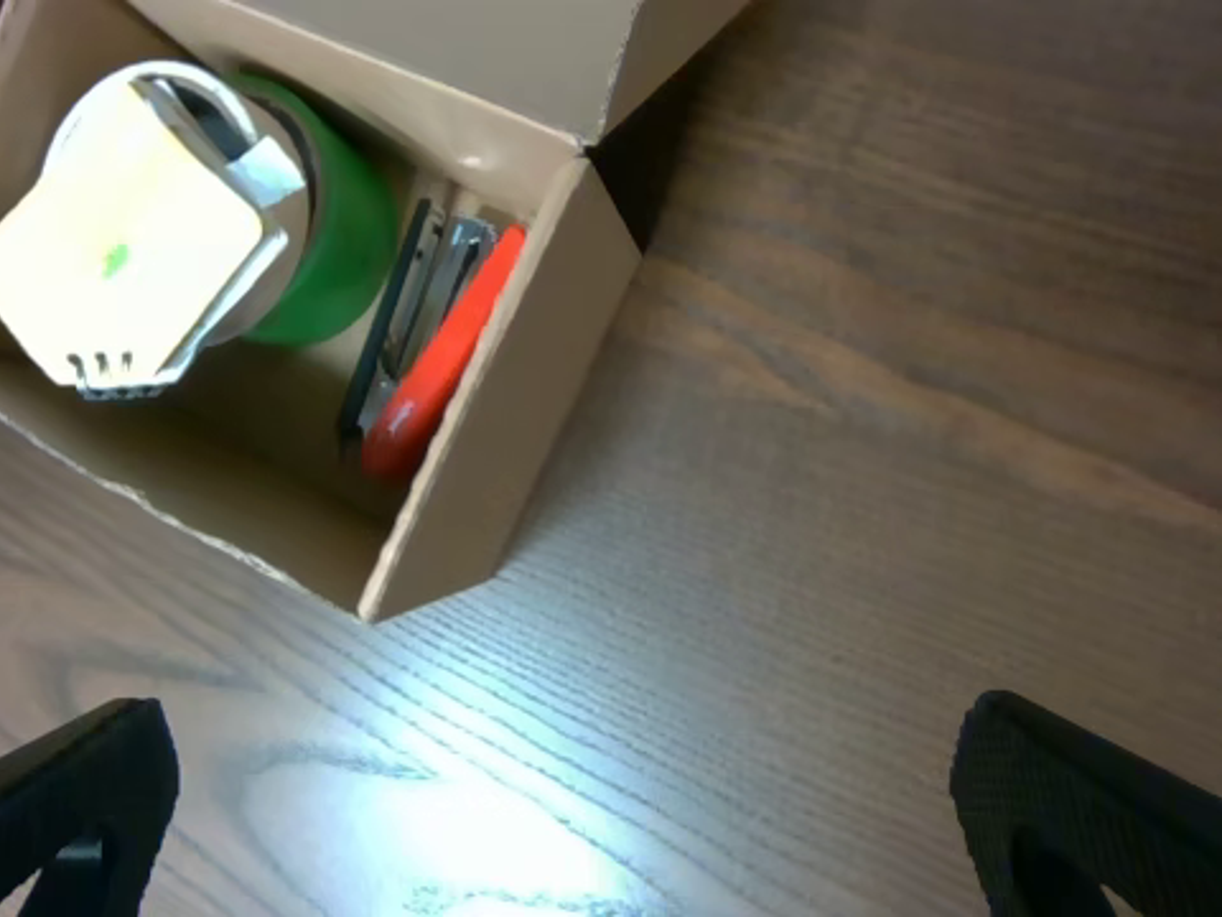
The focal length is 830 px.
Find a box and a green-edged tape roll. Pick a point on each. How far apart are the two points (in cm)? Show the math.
Box: pixel (490, 85), depth ≈ 20.6 cm
Green-edged tape roll: pixel (347, 258), depth ≈ 28.7 cm
Offset across the image ≈ 6.1 cm
Depth offset = 28.7 - 20.6 = 8.1 cm
Distance = sqrt(offset across the image^2 + depth offset^2) = sqrt(6.1^2 + 8.1^2) = 10.1 cm
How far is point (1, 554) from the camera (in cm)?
36.5
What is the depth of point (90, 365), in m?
0.230
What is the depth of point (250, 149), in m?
0.255
